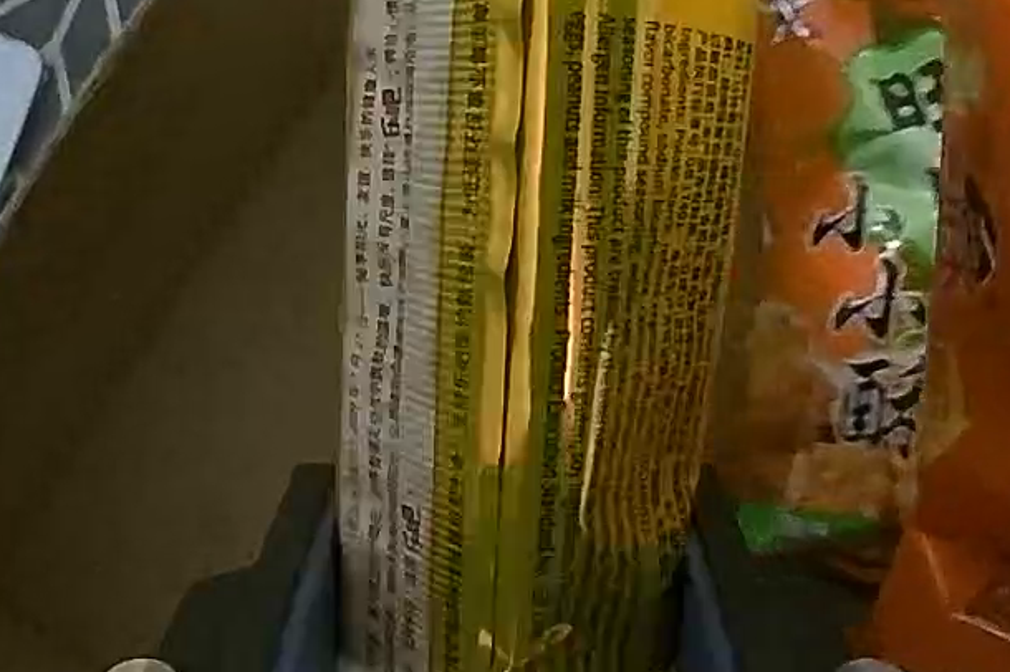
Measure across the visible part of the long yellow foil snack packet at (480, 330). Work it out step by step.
Actual span ≈ 3.6 cm
Endpoints: (345, 320), (715, 350)
Span in the image = √((715 - 345)² + (350 - 320)²) = 371 px
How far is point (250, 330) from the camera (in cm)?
24.5
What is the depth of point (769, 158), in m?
0.222
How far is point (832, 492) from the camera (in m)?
0.209
